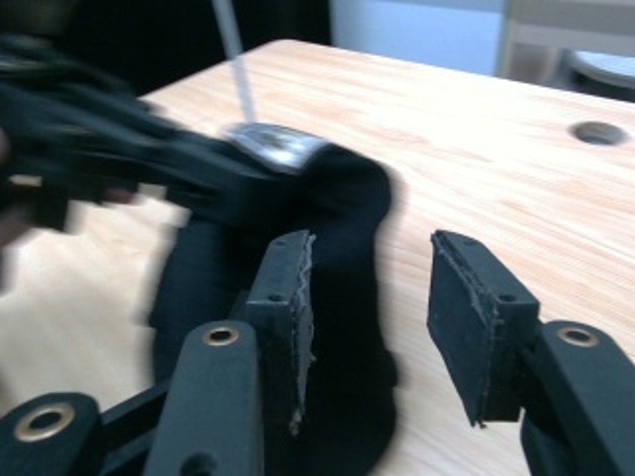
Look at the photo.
Q: Pick the farther one: the point at (324,50) or the point at (556,34). Reply in plain English.
A: The point at (556,34) lies farther out.
Q: hey which is further back, the point at (376,20) or the point at (552,112)
Reply in plain English.
A: Farther: the point at (376,20)
Q: Say which is more distant from the camera: the point at (586,308) or the point at (58,292). Reply in plain English.
A: I think the point at (58,292).
